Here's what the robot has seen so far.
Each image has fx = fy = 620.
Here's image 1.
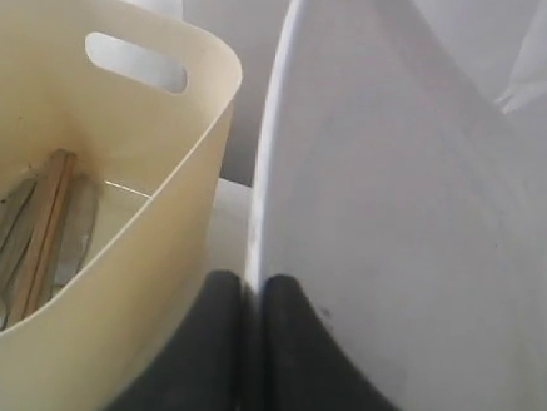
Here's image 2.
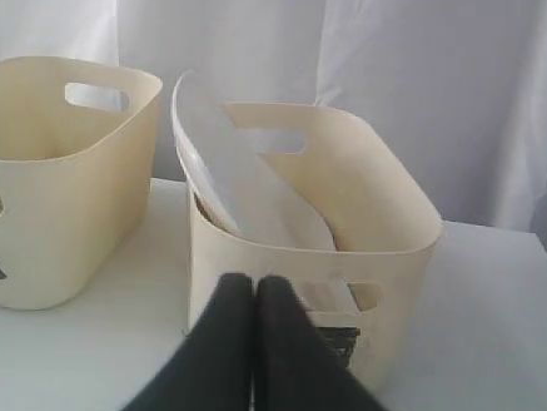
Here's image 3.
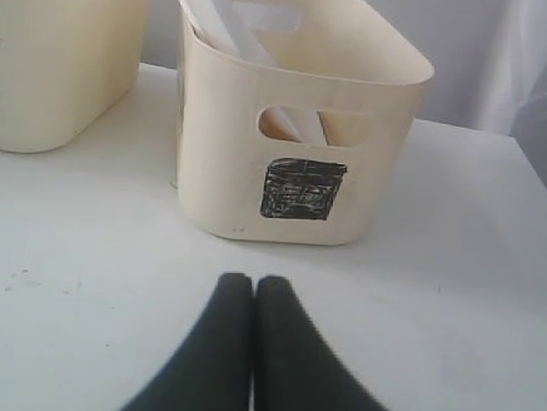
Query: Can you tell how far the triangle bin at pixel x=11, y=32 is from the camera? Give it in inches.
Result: 17.3 in
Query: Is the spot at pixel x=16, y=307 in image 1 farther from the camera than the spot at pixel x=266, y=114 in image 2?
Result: no
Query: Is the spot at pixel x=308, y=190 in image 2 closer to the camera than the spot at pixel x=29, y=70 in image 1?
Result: no
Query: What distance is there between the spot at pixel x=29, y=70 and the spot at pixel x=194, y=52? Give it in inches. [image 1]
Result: 4.8 in
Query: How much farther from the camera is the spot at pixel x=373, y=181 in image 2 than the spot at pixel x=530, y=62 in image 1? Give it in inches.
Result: 5.3 in
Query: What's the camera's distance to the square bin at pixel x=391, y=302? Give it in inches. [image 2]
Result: 16.4 in
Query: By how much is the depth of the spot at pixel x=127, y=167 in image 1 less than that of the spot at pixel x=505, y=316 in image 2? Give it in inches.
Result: 5.2 in
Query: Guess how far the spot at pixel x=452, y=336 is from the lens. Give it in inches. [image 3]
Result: 16.7 in
